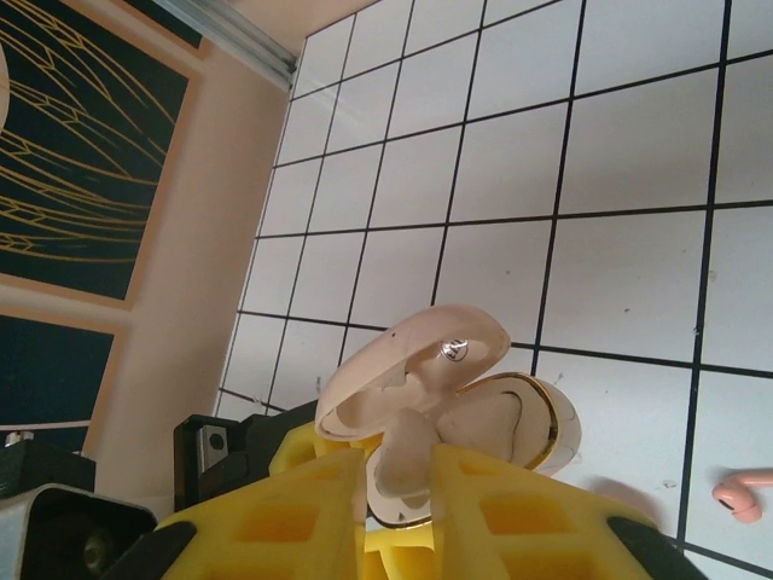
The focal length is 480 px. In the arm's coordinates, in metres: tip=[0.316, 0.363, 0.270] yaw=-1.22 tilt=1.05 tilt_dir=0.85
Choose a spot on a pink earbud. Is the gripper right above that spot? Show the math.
Pink earbud: pixel (739, 493)
Where the gripper would land: (428, 472)
Error right in the picture ≈ 0.026 m
Error up in the picture ≈ -0.006 m
Picture right, in the arm's axes = (cos(yaw), sin(yaw)) = (cos(-1.22), sin(-1.22)) = (0.344, -0.939)
Picture up, in the arm's axes = (-sin(yaw), cos(yaw)) = (0.939, 0.344)
Move = error right · picture right + error up · picture up = 0.026 · (0.344, -0.939) + (-0.006) · (0.939, 0.344) = (0.003, -0.026) m
New position = tip + move = (0.316, 0.363) + (0.003, -0.026) = (0.319, 0.337) m
Length of the move = √(0.003² + (-0.026)²) = 0.026 m
Lined up (within 0.02 m)? 0.026 ≥ 0.02, so no
